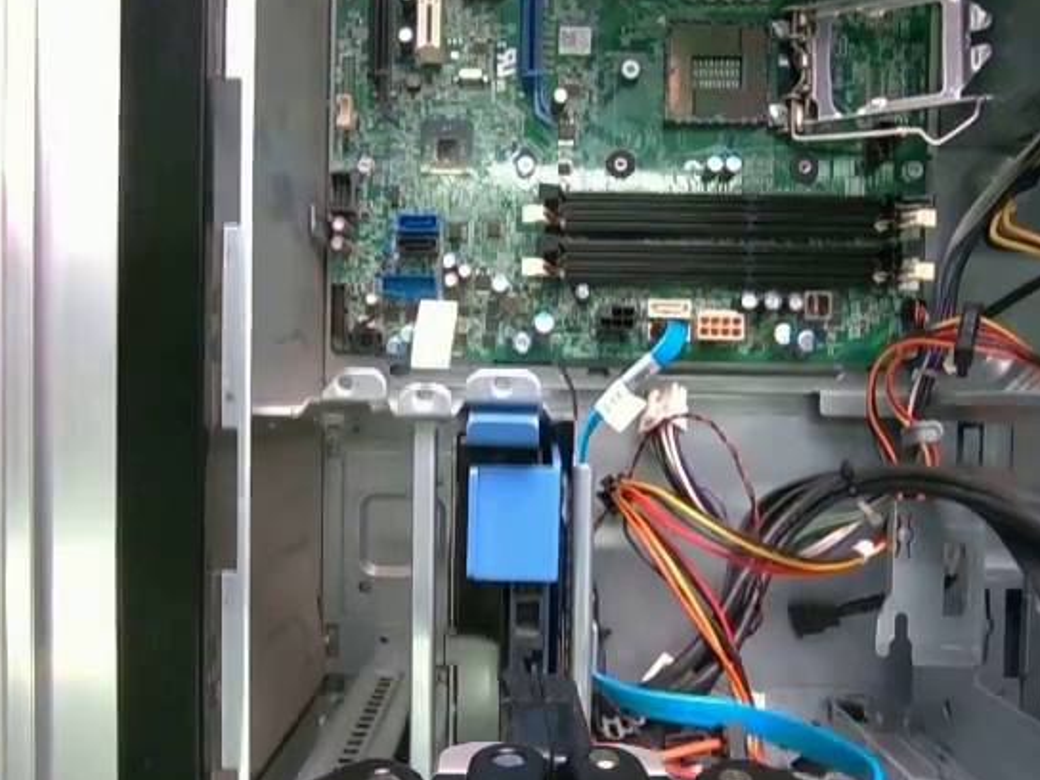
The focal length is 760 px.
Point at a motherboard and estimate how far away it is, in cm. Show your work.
Pixel: (597, 146)
Opposite edges: (331, 155), (928, 155)
Span in pixels = 928 - 331 = 597 px
Physical span ≈ 24.4 cm
Distance = focal length × physical span / span in pixels = 760 × 24.4 / 597 = 31.1 cm
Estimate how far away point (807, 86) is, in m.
0.299
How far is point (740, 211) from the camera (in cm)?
30.4
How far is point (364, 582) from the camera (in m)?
0.332
